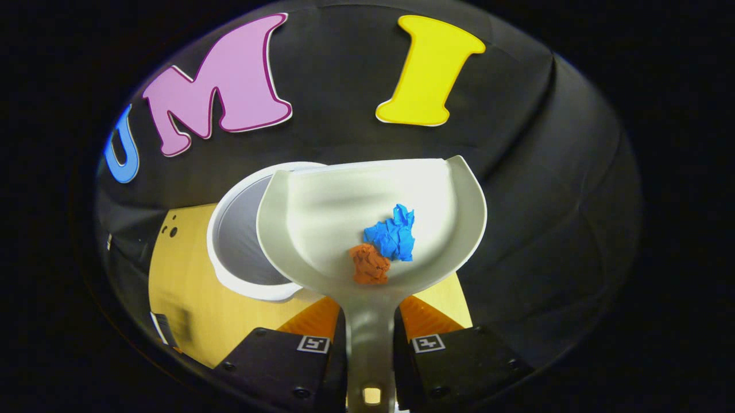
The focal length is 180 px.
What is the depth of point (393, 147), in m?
0.402
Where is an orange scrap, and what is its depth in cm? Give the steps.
Location: (371, 263)
Opposite edges: (354, 263), (390, 263)
Apparent size = 390 - 354 = 36 px
Real size: about 2.9 cm
Distance from the camera = focal length * real size / apparent size = 180 * 2.9 / 36 = 14.5 cm
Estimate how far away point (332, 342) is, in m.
0.067
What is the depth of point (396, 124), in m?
0.339
